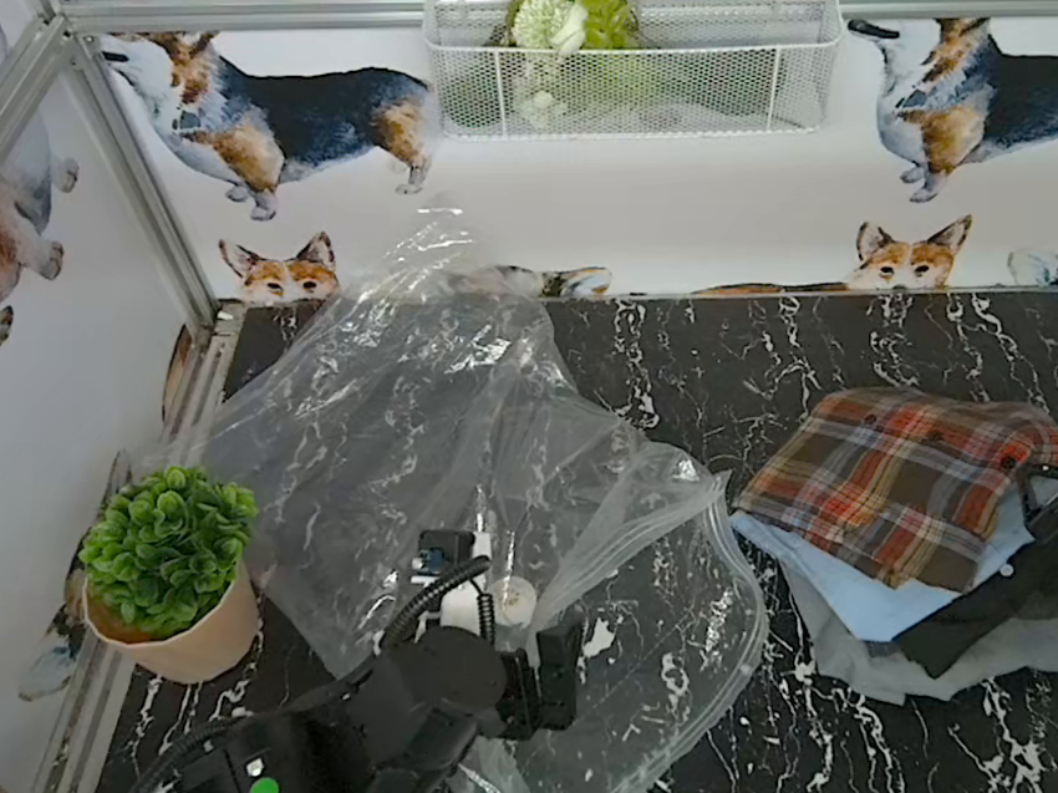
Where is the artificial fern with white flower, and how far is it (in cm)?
(585, 4), 83.3 cm
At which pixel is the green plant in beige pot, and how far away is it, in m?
(169, 588), 0.825 m
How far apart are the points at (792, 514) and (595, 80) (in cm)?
45.9
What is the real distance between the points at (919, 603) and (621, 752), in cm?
30.7
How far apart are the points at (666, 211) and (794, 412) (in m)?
0.29
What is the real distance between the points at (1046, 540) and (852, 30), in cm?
59.6
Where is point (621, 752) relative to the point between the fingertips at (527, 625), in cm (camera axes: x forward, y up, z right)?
14.3, -15.6, 7.5
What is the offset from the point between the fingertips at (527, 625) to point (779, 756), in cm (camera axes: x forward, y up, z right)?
13.4, -15.6, 22.2
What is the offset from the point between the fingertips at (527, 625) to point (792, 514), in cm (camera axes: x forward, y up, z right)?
18.7, 5.9, 24.3
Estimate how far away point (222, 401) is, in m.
1.15
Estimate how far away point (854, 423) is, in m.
0.96
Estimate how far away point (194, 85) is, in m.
1.02
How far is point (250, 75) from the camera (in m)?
1.02
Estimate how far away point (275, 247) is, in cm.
120.3
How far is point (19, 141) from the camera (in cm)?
84.2
